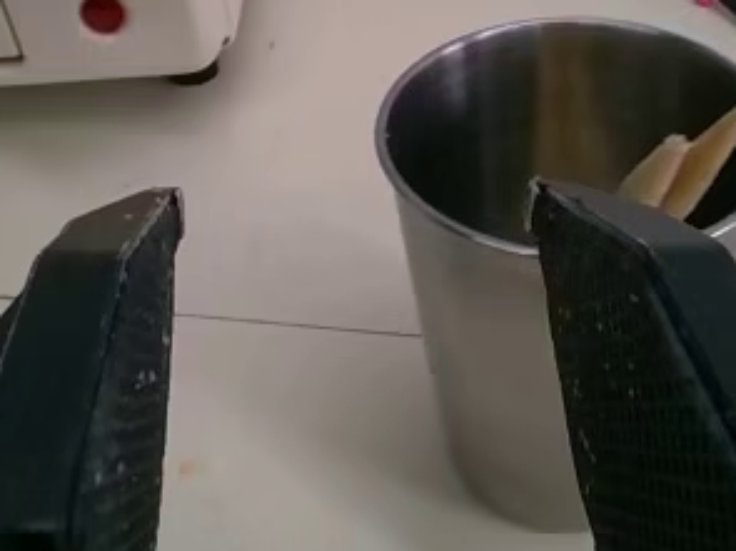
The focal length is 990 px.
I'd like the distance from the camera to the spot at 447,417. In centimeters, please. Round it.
The spot at 447,417 sits about 20 centimeters away.
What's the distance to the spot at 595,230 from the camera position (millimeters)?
It's 87 millimeters away.
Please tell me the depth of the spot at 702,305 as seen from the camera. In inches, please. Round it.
About 3 inches from the camera.
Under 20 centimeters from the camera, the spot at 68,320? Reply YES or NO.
YES.
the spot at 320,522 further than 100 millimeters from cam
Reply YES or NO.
YES.
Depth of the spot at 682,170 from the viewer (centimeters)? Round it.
The camera is 17 centimeters from the spot at 682,170.
